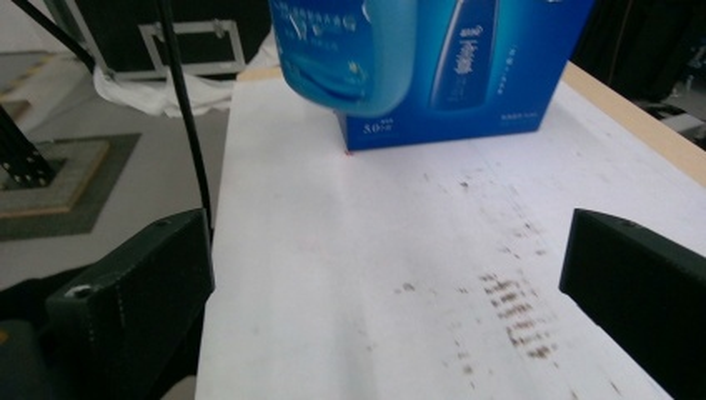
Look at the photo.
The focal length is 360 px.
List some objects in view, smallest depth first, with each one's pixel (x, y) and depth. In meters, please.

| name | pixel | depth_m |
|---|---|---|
| blue plastic bottle | [352, 57] | 0.177 |
| blue cardboard box | [483, 67] | 0.380 |

